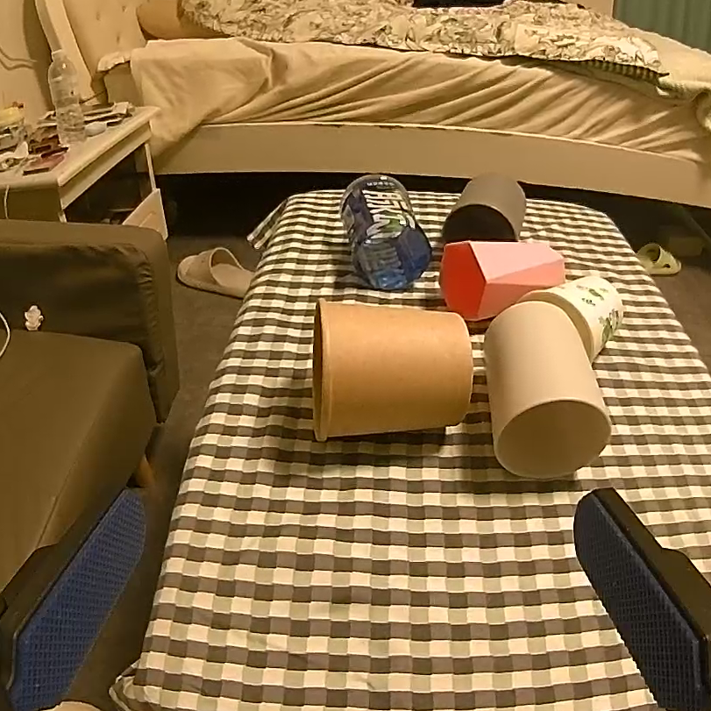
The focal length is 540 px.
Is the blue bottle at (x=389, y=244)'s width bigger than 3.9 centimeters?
Yes
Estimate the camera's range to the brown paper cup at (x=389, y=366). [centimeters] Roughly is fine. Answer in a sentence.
From the lens, the brown paper cup at (x=389, y=366) is about 29 centimeters away.
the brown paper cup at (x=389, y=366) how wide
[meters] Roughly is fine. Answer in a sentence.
In reality, the brown paper cup at (x=389, y=366) is 0.09 meters wide.
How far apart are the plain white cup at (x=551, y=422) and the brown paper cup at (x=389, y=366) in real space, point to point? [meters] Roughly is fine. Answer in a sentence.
The actual distance between the plain white cup at (x=551, y=422) and the brown paper cup at (x=389, y=366) is close to 0.10 meters.
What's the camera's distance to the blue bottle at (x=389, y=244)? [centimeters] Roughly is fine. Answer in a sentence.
Relative to the camera, the blue bottle at (x=389, y=244) sits at a depth of 44 centimeters.
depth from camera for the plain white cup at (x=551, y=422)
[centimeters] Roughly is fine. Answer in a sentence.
Relative to the camera, the plain white cup at (x=551, y=422) sits at a depth of 28 centimeters.
